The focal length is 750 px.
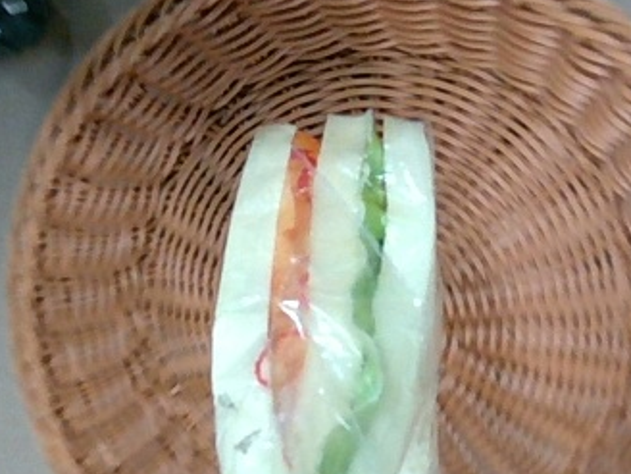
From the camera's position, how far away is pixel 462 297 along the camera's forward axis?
11.93 inches

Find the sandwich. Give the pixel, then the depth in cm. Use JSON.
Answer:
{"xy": [326, 395], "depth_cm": 13.2}

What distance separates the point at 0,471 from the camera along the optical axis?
1.302 feet

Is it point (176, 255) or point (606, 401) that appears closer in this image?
point (606, 401)

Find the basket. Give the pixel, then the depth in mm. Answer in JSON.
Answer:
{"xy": [608, 297], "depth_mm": 286}

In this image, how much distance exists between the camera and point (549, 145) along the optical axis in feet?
0.946

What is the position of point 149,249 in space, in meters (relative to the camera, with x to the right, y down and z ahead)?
(-0.074, 0.006, 0.343)

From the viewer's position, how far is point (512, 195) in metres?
0.294

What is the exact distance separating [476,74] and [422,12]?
3.6 centimetres

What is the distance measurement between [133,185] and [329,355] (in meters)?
0.213

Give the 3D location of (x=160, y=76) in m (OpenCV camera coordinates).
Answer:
(-0.059, -0.062, 0.301)

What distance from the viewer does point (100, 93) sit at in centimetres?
29.3

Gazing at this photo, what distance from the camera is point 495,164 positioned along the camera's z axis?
0.295 meters

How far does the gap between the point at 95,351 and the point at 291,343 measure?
0.219m

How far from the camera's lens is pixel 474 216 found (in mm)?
299

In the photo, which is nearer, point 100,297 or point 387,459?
point 387,459

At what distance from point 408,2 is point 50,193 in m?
0.158

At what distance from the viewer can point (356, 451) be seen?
130 mm

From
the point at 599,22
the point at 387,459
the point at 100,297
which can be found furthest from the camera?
the point at 100,297
